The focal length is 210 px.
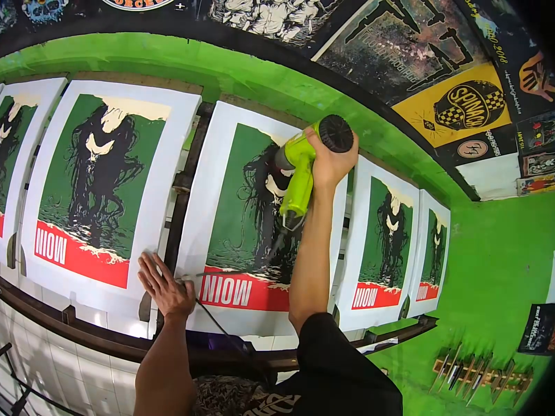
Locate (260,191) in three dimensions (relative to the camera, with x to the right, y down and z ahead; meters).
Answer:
(-0.043, -0.042, 0.549)

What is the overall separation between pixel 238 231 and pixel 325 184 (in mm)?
259

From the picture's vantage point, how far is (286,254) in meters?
0.562

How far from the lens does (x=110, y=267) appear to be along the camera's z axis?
37.8 centimetres

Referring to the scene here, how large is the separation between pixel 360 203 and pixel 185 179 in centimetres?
55.4

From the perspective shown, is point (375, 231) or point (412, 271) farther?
point (412, 271)

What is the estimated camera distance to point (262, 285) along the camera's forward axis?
532 mm

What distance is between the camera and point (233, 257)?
50.9 cm

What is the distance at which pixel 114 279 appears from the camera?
1.250 ft

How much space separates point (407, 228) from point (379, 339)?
49.3 centimetres

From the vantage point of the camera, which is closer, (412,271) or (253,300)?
(253,300)

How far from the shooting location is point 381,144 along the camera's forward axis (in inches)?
32.86

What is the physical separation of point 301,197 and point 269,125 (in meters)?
0.311

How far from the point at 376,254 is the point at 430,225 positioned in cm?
50.1

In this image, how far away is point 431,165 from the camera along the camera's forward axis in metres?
0.879

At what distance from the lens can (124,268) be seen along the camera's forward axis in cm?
39.4

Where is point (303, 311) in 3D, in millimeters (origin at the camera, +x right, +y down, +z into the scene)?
(54, 202, 381)

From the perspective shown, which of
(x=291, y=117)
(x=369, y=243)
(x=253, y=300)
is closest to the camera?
(x=253, y=300)

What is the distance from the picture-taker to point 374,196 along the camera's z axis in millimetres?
729

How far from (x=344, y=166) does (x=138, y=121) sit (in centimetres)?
49.0

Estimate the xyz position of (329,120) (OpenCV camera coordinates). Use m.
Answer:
(0.091, -0.148, 0.337)

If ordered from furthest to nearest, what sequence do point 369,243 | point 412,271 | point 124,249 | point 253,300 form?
point 412,271 → point 369,243 → point 253,300 → point 124,249
